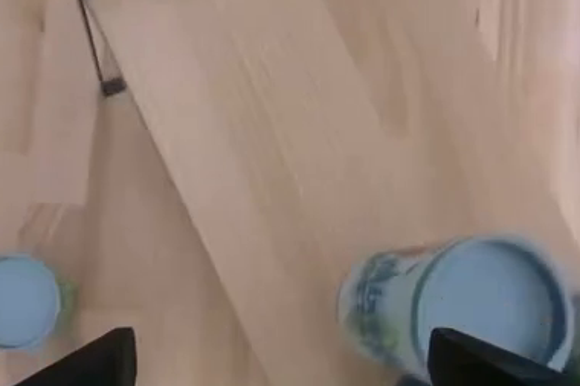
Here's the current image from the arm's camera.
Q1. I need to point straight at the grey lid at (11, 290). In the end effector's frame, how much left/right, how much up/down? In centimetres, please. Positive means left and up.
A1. (16.3, -7.6)

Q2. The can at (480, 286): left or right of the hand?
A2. right

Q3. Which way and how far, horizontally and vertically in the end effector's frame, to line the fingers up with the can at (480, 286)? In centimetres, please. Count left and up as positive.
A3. (-8.0, -2.0)

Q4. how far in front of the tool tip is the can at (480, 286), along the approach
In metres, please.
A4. 0.079

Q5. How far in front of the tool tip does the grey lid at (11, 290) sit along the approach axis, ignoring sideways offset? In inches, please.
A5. 7.9

